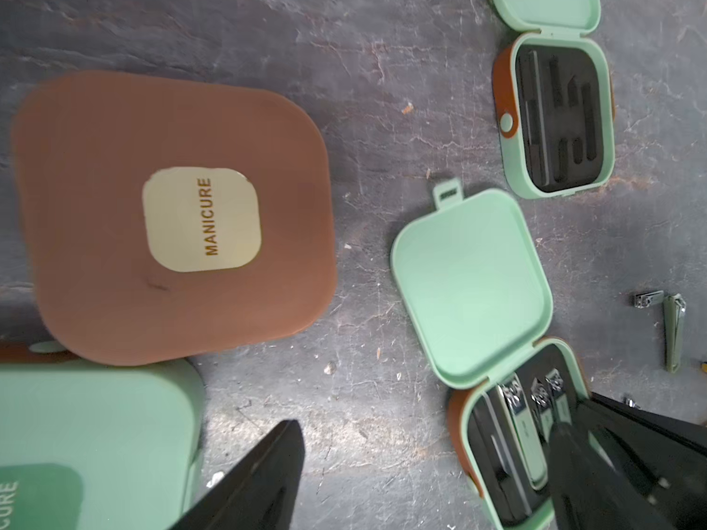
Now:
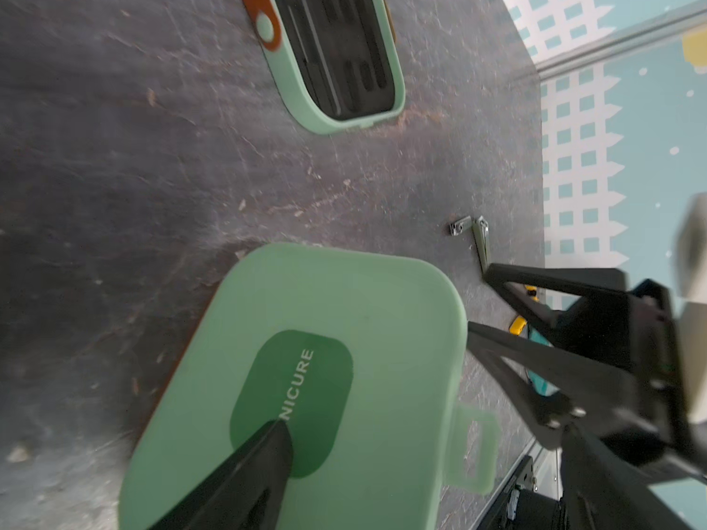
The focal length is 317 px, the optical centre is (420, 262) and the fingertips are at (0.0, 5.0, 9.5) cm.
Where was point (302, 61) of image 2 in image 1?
[527, 143]
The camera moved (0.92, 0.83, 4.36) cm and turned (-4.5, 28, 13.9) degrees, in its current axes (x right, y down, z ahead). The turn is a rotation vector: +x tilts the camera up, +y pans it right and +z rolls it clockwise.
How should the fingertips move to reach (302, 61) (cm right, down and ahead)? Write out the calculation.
Match in image 1: (527, 143)
Lens distortion: small
Corrected for the turn = (527, 143) rotated by (4.5, -28, -13.9) degrees = (335, 112)
Parallax in y = 112 - 61 = 51 px
Pixels from centre = 112 - 262 = -150 px
Depth = (focal length * move down - pixels from centre * move ahead) / parallax = (317 * 0.83 - (-150) * 4.36) / 51 = (263.11 - (-654)) / 51 = 917.11 / 51 = 18.0 cm
Right of the camera: about -6.7 cm
Down from the camera: about -10.7 cm
Offset = (right, down, depth) - fingertips = (-6.7, -10.7, 18.0) - (0.0, 5.0, 9.5) = (-6.7, -15.7, 8.5) cm
Between the fingers? no
